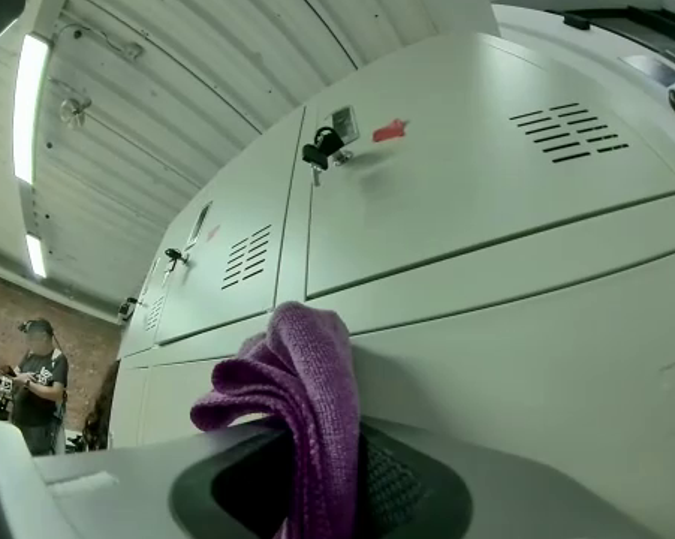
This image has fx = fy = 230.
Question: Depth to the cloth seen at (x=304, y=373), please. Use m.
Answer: 0.083 metres

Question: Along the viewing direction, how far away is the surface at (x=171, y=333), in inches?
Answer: 10.4 inches

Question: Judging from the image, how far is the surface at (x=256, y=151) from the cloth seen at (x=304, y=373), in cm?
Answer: 44.4 centimetres

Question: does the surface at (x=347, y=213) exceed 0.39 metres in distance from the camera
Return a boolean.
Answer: False

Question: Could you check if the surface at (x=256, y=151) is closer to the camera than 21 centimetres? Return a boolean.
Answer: False

